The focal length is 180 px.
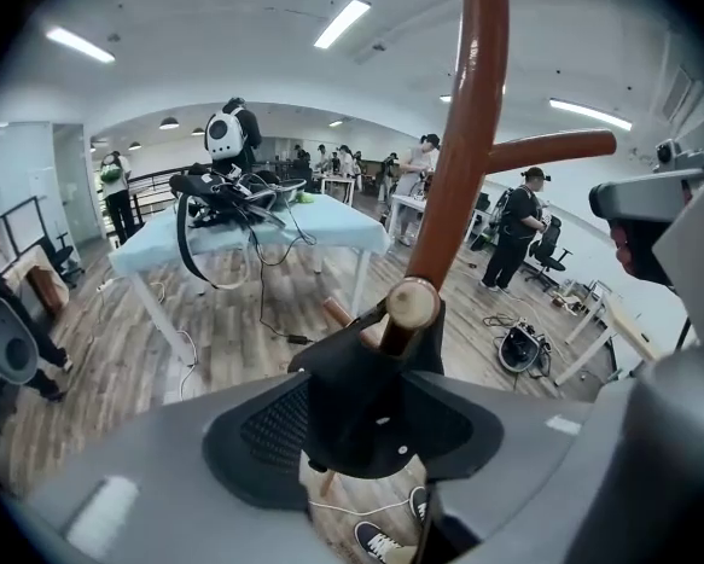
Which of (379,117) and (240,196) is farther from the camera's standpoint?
(379,117)

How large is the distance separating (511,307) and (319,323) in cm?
221.3

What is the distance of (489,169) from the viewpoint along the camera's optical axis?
9.1 cm

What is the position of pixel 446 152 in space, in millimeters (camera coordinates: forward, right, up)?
(89, 56, 78)

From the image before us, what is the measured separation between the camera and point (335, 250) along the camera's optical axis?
2.221 meters

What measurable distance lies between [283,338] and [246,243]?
0.725m

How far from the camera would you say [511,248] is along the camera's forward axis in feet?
5.988

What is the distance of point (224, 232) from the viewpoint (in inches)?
23.28

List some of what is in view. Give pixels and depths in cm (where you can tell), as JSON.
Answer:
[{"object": "light blue table", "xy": [321, 219], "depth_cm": 84.5}, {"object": "round-ended low peg", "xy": [411, 303]}]

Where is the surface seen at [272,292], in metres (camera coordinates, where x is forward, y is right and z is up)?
(1.461, -0.669, -0.090)

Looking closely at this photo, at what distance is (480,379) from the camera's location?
1.025 metres

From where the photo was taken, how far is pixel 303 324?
4.101 feet

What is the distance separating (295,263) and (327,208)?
0.974 meters

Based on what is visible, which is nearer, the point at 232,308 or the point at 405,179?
the point at 232,308

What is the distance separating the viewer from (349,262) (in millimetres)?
2035

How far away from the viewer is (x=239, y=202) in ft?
1.818

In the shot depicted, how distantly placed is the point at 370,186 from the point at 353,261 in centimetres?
407.2

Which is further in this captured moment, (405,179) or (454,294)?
(405,179)
